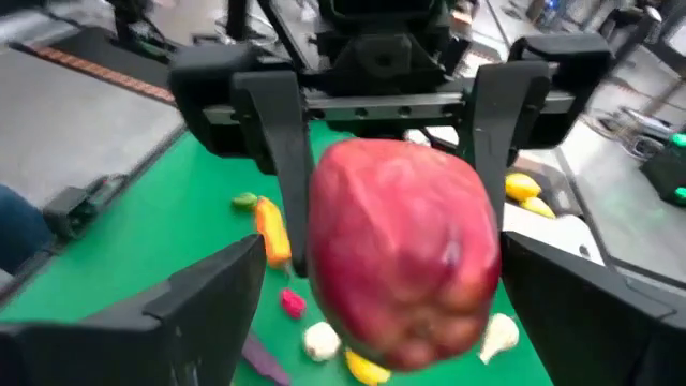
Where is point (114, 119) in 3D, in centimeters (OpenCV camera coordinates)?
(-118.2, -37.2, 179.3)

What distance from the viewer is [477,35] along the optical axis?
4442mm

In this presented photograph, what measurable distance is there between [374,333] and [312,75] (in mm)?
116

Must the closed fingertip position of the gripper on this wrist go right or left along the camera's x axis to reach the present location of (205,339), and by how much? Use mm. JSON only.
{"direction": "left", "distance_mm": 39}

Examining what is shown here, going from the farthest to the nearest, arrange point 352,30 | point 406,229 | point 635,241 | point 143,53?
point 635,241
point 143,53
point 352,30
point 406,229

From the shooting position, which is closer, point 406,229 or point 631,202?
point 406,229

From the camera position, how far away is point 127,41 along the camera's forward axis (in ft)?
2.440

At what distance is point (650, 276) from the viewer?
2.067 meters

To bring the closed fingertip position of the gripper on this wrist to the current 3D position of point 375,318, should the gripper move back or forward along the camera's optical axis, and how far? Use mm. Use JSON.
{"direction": "back", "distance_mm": 25}

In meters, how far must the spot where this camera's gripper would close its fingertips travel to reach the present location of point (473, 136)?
0.060

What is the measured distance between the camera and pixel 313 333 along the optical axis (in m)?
0.400

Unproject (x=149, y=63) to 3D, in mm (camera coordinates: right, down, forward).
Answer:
(-1247, -825, 2240)

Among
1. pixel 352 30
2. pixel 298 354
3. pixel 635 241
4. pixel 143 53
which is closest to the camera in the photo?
pixel 352 30

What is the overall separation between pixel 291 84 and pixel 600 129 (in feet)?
13.796

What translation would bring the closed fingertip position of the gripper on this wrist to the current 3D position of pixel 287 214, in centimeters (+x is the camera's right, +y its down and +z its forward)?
(-3.0, -1.0, 1.6)

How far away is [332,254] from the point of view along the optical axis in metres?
0.089

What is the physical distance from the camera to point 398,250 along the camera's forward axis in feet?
0.264

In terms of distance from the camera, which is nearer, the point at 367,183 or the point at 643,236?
the point at 367,183

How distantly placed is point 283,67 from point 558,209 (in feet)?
2.237

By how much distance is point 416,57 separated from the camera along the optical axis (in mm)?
155

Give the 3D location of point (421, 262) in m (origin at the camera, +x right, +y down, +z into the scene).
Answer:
(0.018, 0.016, 0.080)

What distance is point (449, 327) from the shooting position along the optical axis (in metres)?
0.086

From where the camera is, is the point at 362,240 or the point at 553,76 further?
the point at 553,76

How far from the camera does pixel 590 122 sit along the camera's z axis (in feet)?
11.236

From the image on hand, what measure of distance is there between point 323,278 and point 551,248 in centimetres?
5.9

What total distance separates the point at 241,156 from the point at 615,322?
0.169 meters

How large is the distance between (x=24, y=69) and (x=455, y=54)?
2.604 meters
